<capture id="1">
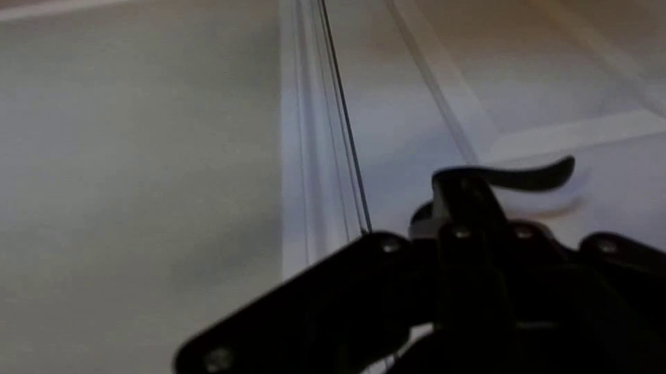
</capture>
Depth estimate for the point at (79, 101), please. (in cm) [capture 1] 71.3
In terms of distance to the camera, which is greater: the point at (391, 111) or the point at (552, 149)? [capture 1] point at (391, 111)
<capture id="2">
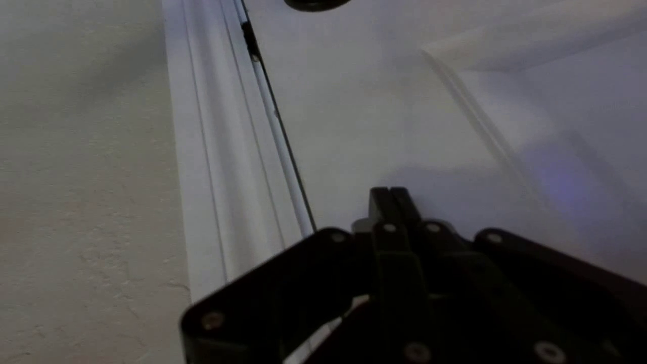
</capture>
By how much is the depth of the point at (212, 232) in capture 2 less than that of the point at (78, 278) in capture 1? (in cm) 22.9
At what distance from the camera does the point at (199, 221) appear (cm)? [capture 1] 47.6
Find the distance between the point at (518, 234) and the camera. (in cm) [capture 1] 12.5
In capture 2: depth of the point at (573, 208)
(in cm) 18.5
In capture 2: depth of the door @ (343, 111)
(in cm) 24.1
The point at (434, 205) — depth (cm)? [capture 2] 19.8
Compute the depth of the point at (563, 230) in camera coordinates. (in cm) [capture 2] 17.9
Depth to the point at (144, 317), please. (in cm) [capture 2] 20.5
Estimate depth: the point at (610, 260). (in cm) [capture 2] 16.9
